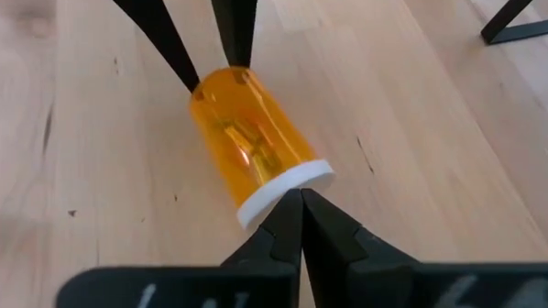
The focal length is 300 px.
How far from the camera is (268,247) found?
0.06 metres

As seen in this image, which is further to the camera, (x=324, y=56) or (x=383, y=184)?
(x=324, y=56)

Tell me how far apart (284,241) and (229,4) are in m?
0.11

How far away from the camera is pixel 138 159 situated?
15.8cm

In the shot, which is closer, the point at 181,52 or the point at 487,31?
the point at 181,52

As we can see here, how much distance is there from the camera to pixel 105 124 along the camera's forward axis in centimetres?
16.6

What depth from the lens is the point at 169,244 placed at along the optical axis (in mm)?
142

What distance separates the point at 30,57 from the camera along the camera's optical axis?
182mm

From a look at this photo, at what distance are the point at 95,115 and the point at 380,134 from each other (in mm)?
161

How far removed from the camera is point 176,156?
0.524 ft

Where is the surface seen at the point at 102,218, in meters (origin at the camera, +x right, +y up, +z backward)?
(-0.083, -0.031, -0.145)

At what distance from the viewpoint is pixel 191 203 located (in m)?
0.15

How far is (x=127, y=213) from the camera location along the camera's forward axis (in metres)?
0.15

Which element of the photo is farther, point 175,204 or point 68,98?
point 68,98

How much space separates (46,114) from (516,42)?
0.30 meters

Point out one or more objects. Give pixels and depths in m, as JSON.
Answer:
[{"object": "light wooden table", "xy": [416, 153], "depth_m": 0.165}, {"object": "black metal shelf leg", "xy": [509, 15], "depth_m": 0.183}, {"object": "translucent orange plastic medicine bottle", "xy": [251, 145], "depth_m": 0.129}]

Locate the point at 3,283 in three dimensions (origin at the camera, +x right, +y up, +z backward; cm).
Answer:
(-11.9, -5.7, -13.3)

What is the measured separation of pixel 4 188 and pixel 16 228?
0.02 m
